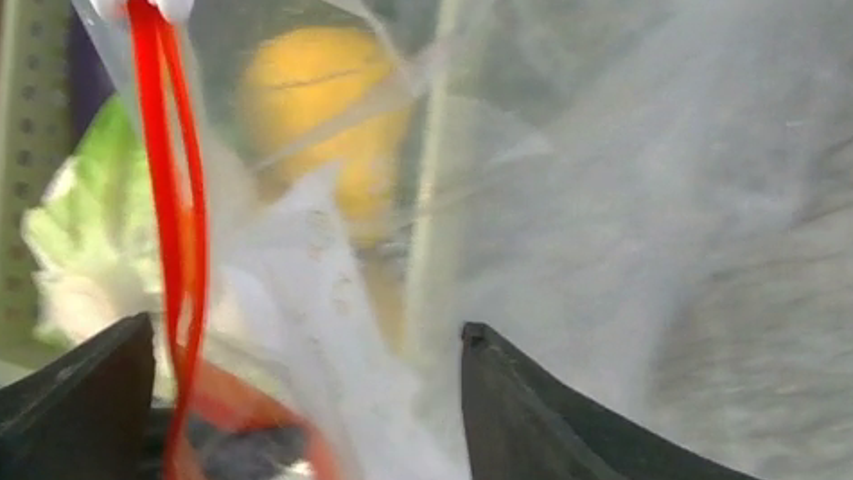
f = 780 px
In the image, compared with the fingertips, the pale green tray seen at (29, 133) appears higher.
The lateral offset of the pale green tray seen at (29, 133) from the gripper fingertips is 13.6cm left.
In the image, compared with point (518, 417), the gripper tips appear higher.
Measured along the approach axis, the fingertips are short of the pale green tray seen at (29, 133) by 18.9cm.
